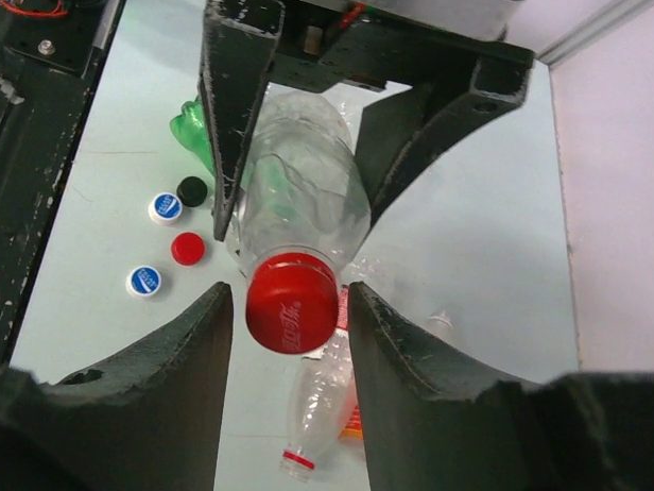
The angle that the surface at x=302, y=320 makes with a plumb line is 40 degrees.
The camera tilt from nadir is 34 degrees.
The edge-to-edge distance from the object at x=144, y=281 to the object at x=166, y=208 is 47 millimeters.
